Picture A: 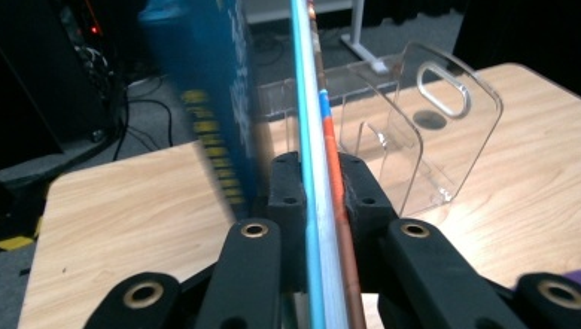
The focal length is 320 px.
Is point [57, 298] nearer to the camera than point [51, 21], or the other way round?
Point [57, 298].
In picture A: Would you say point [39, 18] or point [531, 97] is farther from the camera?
Point [39, 18].
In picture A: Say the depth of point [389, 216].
8 cm.
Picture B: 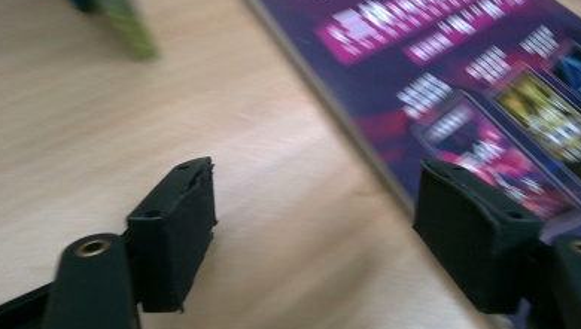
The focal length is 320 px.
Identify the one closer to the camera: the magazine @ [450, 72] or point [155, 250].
Point [155, 250].
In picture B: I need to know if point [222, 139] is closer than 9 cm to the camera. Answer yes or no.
No.
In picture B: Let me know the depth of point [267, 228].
11 cm.
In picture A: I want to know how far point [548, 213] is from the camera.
38 cm.
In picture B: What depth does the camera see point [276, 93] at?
14 cm.
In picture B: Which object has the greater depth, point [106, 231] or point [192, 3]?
Point [192, 3].
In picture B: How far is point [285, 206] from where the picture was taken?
12 cm.
